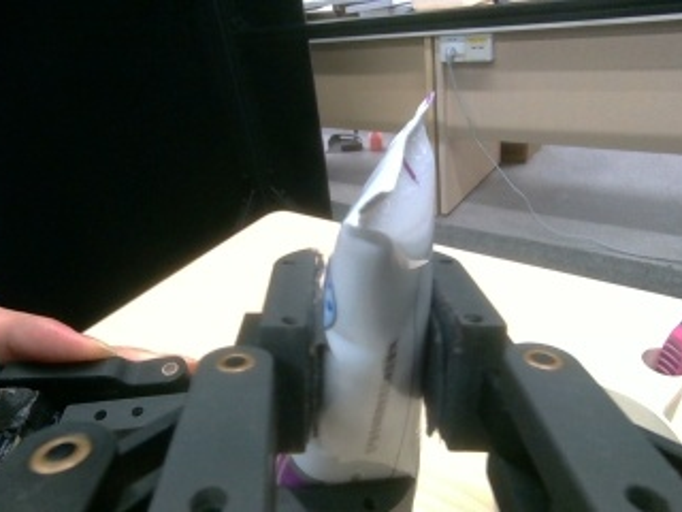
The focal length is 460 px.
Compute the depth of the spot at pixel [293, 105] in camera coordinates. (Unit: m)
1.36 meters.
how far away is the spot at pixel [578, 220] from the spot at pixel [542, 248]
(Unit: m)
0.22 meters.
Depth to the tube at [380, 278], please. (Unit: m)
0.07 meters.
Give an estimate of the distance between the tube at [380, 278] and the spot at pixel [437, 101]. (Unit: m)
1.62 meters.
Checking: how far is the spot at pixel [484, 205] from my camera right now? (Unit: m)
1.84 meters.
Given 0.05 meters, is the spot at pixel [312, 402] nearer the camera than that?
No.
